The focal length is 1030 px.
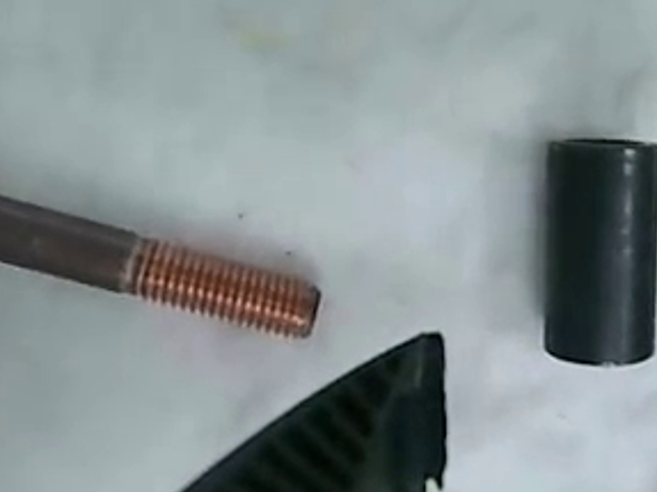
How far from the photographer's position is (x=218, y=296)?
16.3 cm

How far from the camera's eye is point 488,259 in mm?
167

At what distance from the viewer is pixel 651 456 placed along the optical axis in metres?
0.170

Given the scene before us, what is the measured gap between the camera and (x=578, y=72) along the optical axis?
0.161 meters

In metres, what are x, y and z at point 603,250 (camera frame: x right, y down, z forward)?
(0.041, 0.001, 0.151)

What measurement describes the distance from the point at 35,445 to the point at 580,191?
0.096m

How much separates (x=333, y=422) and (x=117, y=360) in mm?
68

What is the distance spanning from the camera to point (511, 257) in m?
0.167

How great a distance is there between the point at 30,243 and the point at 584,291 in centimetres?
8.2

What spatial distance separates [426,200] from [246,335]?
36mm

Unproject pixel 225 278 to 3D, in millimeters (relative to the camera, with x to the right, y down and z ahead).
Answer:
(-15, 5, 164)

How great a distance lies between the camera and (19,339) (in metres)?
0.174

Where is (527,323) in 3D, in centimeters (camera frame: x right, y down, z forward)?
(3.3, 1.3, 16.8)

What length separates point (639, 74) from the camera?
6.31 inches

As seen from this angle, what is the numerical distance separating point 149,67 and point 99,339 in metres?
0.044

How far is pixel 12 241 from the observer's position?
16.2 centimetres

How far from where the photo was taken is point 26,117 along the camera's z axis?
0.169 meters

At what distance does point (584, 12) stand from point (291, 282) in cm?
6.3
